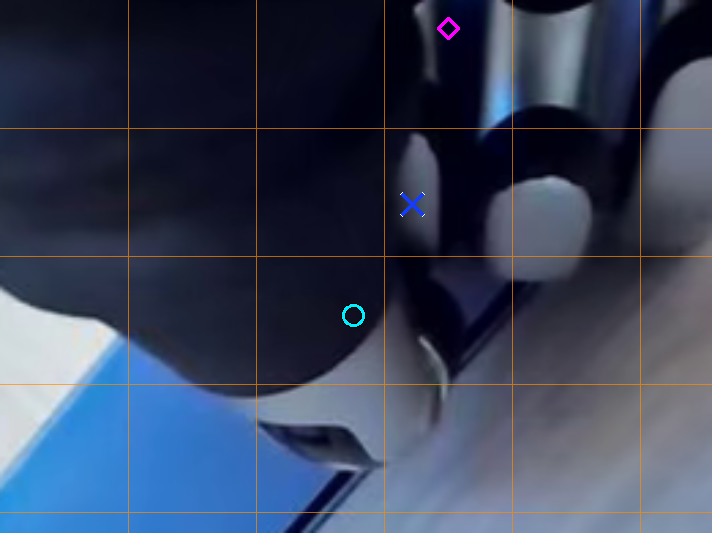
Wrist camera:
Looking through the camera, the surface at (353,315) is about 8.4 cm away.
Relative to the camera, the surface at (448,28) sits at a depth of 9.6 cm.
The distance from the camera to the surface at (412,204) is 10.3 cm.
